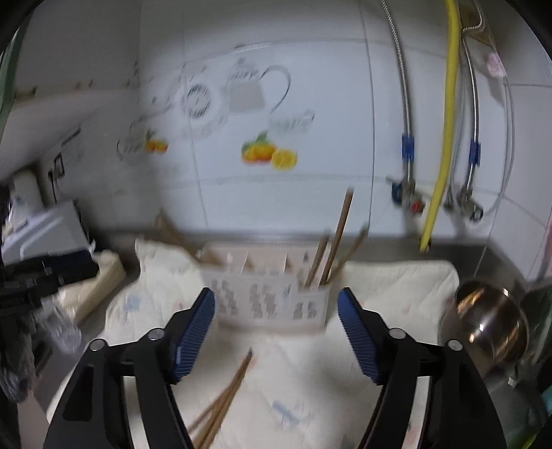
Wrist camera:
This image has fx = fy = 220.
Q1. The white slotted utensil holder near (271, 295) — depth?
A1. The camera is separated from the white slotted utensil holder near (271, 295) by 295 mm.

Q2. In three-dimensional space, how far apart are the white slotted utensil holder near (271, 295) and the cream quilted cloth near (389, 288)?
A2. In the real scene, the white slotted utensil holder near (271, 295) and the cream quilted cloth near (389, 288) are separated by 247 mm, point to point.

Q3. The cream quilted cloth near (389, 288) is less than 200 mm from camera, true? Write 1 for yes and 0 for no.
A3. 0

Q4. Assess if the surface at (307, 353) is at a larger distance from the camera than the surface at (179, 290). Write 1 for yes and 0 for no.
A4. 0

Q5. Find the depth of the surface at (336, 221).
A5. The z-distance from the camera to the surface at (336, 221) is 401 mm.

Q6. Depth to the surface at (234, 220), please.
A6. The depth of the surface at (234, 220) is 442 mm.

